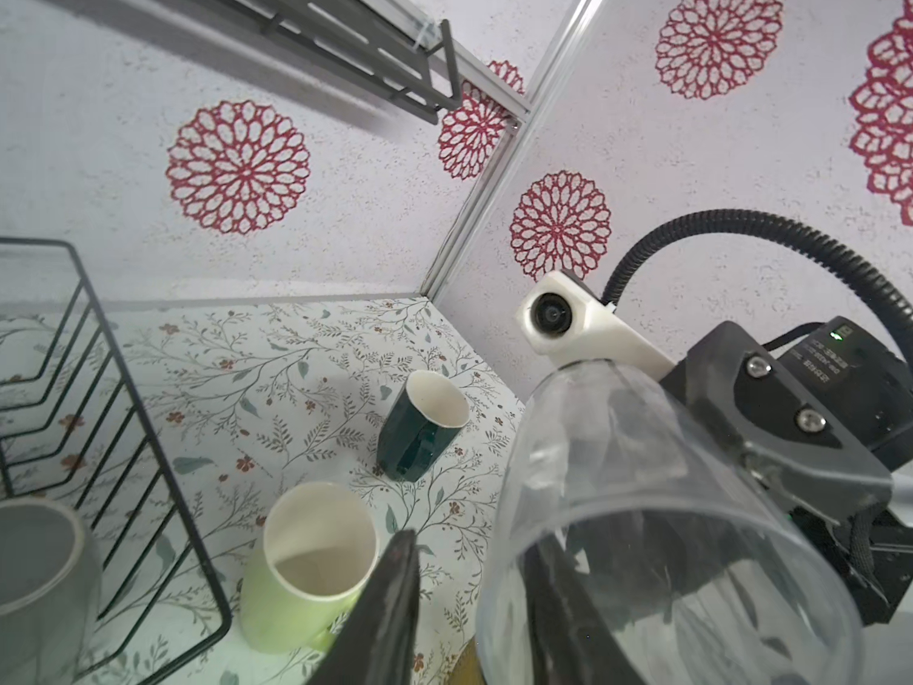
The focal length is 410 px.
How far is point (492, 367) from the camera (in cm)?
82.2
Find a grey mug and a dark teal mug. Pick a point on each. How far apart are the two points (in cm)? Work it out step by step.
Grey mug: at (5, 574), depth: about 18.3 cm
Dark teal mug: at (421, 429), depth: about 43.7 cm
Gap in the image plane: about 15.2 cm
Depth gap = 43.7 - 18.3 = 25.4 cm
Straight-line distance = sqrt(gap in the image plane^2 + depth gap^2) = sqrt(15.2^2 + 25.4^2) = 29.6 cm
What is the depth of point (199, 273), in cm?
56.1
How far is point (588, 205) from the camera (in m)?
0.760
